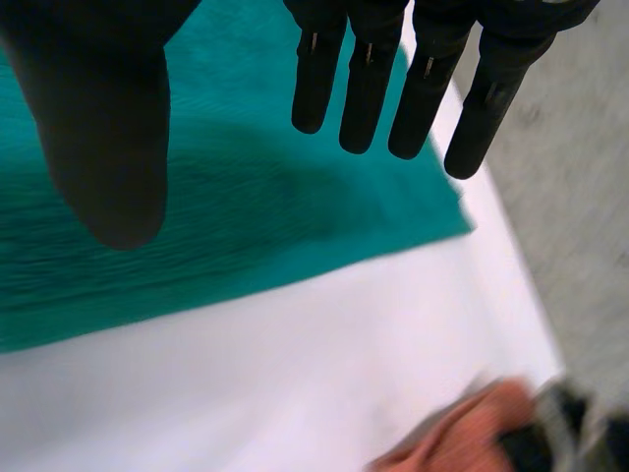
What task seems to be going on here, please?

Handling or folding cloth

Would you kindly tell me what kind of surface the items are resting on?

A smooth white surface

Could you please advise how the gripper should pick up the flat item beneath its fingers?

Pinch an edge and lift gently

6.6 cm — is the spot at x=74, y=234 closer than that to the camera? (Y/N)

N

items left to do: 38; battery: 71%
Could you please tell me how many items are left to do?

38 items

